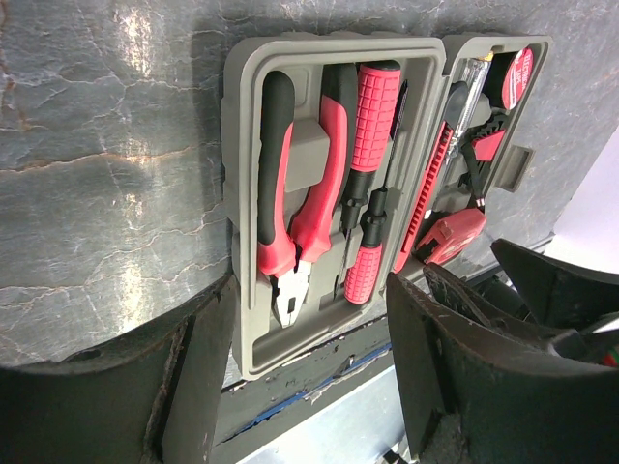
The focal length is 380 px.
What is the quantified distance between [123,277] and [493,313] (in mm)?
203

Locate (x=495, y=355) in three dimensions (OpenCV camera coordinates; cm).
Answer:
(3.4, 2.3, 7.1)

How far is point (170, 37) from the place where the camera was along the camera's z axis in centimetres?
13.2

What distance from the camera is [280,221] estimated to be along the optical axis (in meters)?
0.18

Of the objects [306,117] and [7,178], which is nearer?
[7,178]

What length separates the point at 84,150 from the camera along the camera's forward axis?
133 mm

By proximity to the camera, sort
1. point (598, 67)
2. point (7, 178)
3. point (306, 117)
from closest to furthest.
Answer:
point (7, 178)
point (306, 117)
point (598, 67)

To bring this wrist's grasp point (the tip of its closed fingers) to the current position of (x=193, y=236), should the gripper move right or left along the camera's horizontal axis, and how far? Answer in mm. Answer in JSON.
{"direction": "left", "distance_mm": 57}

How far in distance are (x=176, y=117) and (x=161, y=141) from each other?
1.1 cm

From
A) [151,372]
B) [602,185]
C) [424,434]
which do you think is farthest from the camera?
[602,185]

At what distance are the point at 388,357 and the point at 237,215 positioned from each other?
362 mm

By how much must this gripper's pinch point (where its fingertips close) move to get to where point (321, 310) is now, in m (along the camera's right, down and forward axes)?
(0.007, 0.039, 0.135)

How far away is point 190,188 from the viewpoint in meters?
0.17

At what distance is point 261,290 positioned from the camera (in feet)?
0.67

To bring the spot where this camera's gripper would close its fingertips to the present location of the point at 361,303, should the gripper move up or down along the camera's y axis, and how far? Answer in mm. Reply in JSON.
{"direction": "down", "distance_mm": 33}

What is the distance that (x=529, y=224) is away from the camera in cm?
59.6

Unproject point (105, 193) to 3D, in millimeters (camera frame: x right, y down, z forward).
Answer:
(-81, -15, 146)

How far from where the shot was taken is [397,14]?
193 mm

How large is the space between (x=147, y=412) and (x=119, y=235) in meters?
0.11

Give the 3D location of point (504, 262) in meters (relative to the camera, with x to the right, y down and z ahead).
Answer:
(0.153, 0.024, 0.305)

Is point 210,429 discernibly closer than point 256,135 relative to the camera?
Yes

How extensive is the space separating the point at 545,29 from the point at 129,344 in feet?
1.19

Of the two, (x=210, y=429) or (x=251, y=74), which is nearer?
(x=210, y=429)

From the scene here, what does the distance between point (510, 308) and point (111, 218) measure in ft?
1.74

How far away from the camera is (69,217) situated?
142mm

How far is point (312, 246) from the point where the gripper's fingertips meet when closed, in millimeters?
60

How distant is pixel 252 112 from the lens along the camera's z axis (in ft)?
0.46
